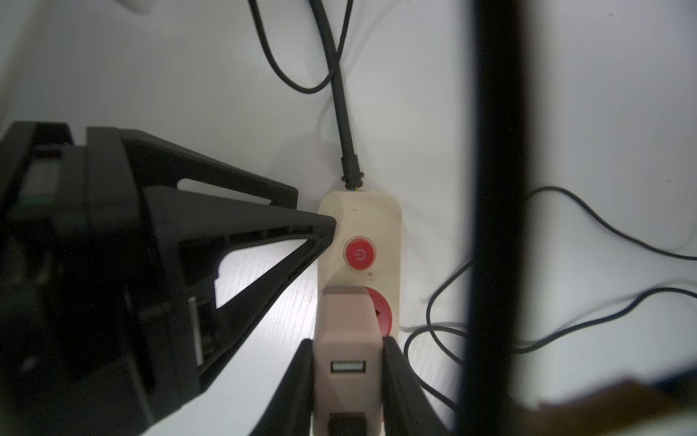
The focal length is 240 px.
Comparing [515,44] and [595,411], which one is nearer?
[515,44]

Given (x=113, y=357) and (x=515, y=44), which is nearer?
(x=113, y=357)

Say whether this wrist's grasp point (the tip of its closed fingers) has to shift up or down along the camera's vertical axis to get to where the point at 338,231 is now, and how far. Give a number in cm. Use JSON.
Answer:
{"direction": "up", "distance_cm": 4.1}

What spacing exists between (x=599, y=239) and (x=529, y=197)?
62 mm

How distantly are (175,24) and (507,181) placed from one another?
0.23 metres

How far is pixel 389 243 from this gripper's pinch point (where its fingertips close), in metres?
0.06

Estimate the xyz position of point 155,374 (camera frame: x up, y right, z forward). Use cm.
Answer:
(-4.4, -5.6, 7.2)

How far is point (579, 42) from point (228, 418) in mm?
340

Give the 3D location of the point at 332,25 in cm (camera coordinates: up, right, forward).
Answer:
(11.0, -0.8, 15.3)

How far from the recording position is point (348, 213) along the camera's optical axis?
135 mm

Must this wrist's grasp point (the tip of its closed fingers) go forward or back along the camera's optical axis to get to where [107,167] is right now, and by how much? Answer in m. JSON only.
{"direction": "back", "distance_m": 0.021}

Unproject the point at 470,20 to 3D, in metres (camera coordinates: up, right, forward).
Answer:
(0.116, 0.081, 0.157)

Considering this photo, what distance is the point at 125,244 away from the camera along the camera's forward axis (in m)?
0.07

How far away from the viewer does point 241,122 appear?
154 mm

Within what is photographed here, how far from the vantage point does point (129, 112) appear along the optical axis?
0.494ft

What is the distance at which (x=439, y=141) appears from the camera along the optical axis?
16.3cm

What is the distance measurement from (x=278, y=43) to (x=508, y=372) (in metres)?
0.27

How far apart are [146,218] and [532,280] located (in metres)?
0.22

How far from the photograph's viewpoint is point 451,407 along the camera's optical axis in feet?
0.59

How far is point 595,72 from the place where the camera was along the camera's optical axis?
0.540 feet

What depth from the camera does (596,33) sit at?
0.16m

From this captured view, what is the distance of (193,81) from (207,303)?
13.4cm

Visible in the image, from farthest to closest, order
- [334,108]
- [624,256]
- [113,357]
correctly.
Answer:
[624,256] → [334,108] → [113,357]

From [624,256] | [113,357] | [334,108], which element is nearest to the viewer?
[113,357]

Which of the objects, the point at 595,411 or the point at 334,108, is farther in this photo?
the point at 595,411

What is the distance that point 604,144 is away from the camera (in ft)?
0.56

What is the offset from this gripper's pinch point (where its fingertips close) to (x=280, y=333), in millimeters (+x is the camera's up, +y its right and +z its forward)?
(-27, -46, 74)
